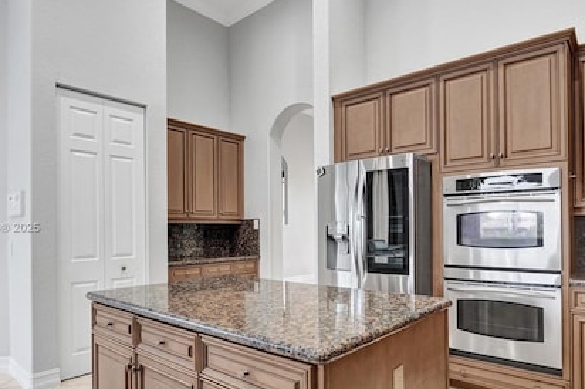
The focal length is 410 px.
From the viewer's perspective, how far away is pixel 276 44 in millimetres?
5180

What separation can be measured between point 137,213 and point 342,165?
1949 millimetres

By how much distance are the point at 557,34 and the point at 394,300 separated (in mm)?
2044

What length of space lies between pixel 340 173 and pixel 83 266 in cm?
227

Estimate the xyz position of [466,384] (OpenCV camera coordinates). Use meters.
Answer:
(1.26, 1.37, 2.78)

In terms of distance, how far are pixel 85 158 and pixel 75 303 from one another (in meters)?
1.20

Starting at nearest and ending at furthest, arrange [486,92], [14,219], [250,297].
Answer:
[250,297]
[486,92]
[14,219]

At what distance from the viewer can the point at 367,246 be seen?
3.19 metres

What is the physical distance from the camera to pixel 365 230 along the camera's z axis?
320 centimetres

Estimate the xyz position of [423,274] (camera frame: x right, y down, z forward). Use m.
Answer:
(0.99, 0.61, 2.96)

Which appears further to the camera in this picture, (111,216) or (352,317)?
(111,216)

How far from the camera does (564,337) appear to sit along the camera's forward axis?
2357 mm

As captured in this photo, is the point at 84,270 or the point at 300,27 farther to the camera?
the point at 300,27

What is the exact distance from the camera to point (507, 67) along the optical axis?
9.07 ft

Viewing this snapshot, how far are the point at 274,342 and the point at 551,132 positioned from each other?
2354 mm

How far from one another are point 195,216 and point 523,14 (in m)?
3.67

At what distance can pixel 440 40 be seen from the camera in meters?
3.77

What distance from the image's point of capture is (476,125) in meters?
2.88

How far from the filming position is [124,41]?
3872 millimetres

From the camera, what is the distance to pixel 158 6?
4.19 metres

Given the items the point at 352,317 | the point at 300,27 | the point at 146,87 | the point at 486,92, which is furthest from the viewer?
the point at 300,27

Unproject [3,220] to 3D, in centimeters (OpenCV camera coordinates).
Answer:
(-248, 24, 363)

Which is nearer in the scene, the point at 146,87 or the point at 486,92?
the point at 486,92
